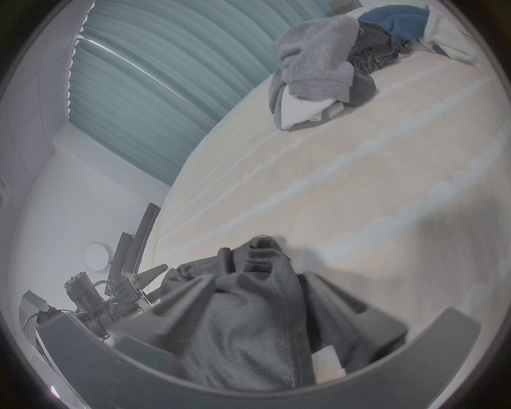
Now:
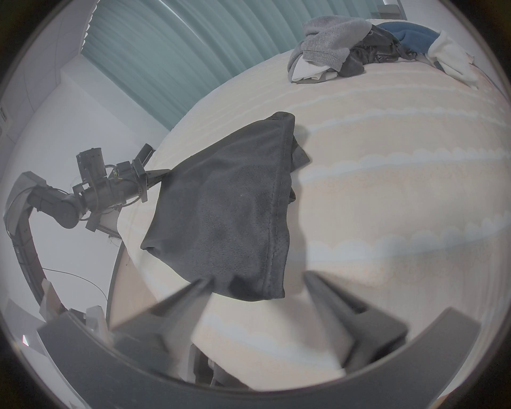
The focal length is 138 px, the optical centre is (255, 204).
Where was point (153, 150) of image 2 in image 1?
[158, 208]
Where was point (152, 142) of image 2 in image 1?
[155, 201]
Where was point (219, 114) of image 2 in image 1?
[207, 183]
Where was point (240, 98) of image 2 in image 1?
[226, 159]
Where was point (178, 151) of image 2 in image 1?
[175, 231]
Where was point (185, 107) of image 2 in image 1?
[179, 161]
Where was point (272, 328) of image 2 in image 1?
out of view
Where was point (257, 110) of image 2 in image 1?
[248, 185]
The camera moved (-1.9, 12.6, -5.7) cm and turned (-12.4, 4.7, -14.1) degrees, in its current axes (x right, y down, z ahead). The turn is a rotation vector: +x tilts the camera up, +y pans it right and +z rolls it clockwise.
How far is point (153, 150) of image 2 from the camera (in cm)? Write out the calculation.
Match in image 1: (158, 208)
Lens distortion: too large to triangulate
Depth by eye ≈ 198.6 cm
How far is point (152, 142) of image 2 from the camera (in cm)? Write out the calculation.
Match in image 1: (155, 201)
Lens distortion: too large to triangulate
Depth by eye ≈ 192.5 cm
